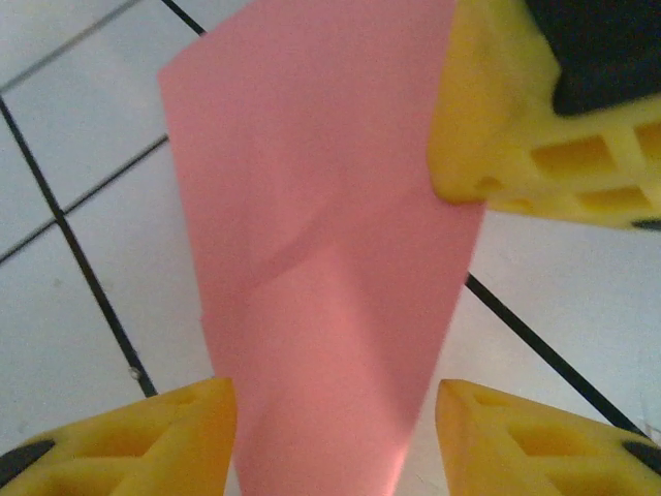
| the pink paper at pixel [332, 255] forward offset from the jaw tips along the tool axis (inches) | 1.9 |
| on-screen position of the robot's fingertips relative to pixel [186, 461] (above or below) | above |
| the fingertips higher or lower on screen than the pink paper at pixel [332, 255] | lower |
